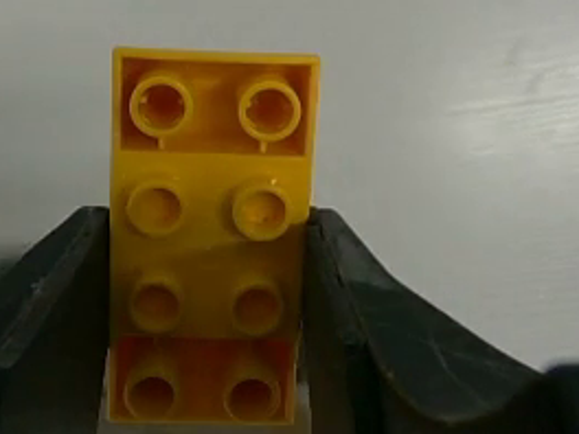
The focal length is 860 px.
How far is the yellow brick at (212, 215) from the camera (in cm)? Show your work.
True size ≈ 6.0 cm
Endpoints: (209, 423), (216, 53)
Size in the image = √((216 - 209)² + (423 - 53)²) = 370 px
Distance from the camera = focal length · true size / size in the image = 860 · 6.0 / 370 = 13.9 cm
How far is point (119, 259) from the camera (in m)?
0.14
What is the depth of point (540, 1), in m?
0.36
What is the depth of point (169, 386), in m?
0.14
